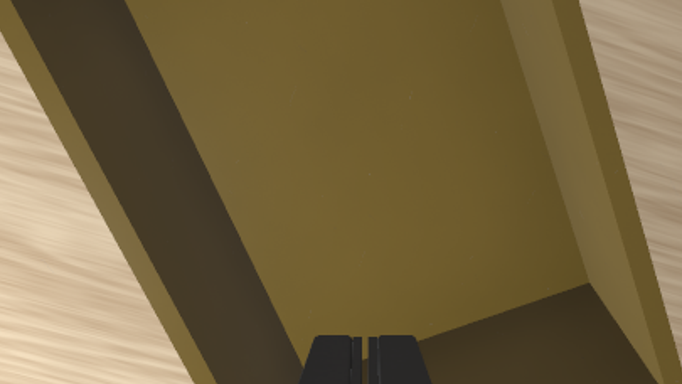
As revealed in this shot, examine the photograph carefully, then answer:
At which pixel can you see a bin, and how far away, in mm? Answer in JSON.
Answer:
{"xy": [346, 144], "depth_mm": 274}

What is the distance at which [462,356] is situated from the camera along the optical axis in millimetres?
279

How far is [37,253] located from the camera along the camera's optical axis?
0.297 metres

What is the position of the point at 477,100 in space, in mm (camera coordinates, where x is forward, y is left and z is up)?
(266, -53, 35)

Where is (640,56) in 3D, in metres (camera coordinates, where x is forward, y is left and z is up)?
(0.262, -0.115, 0.052)

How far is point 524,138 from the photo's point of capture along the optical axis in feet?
0.888

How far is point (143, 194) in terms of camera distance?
8.47 inches

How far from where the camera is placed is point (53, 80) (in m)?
0.187

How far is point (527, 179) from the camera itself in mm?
276

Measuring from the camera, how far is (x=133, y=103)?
0.763 ft

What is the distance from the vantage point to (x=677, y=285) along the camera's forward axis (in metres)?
0.293
